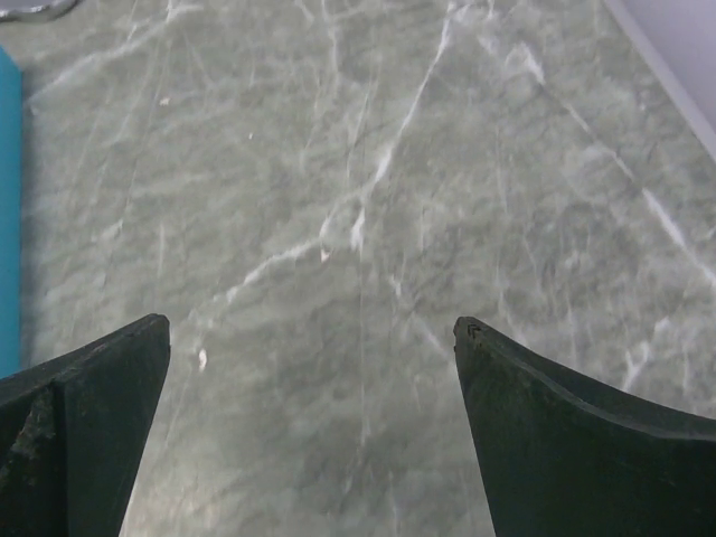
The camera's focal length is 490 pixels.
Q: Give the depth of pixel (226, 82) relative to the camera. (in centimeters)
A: It's roughly 27.3cm from the lens.
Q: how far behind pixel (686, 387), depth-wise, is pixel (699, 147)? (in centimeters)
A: 5.0cm, approximately.
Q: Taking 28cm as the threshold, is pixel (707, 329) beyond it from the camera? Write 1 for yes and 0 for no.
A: 0
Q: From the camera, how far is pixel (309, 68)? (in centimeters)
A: Maybe 27.7cm.
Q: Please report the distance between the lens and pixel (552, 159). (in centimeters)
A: Maybe 24.9cm.
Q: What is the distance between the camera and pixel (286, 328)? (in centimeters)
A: Maybe 21.3cm.
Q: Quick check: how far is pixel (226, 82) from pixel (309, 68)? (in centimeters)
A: I get 4.8cm.
